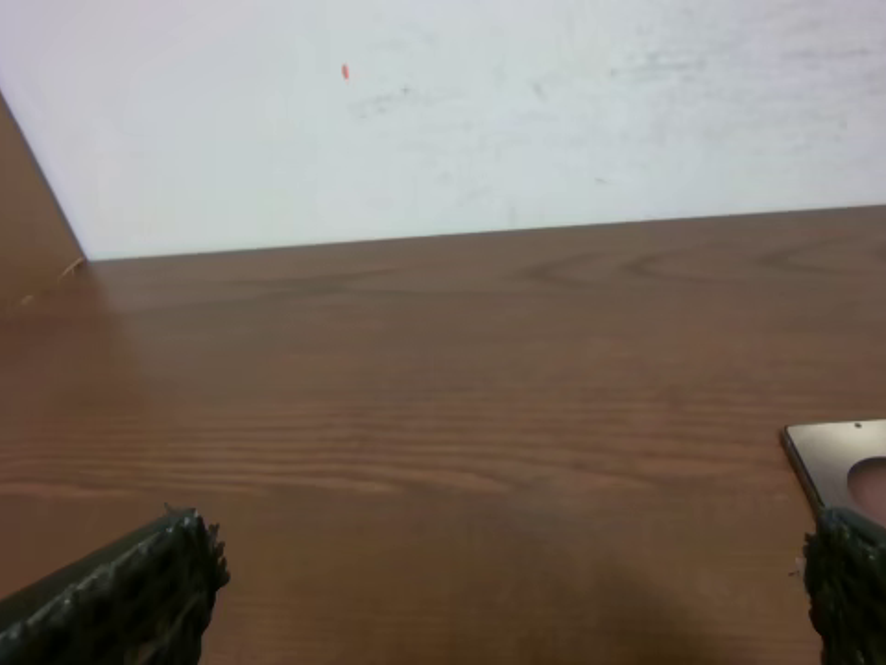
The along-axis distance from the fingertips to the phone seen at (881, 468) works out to 7 inches.
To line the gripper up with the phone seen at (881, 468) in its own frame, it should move 8 inches right and 5 inches down.
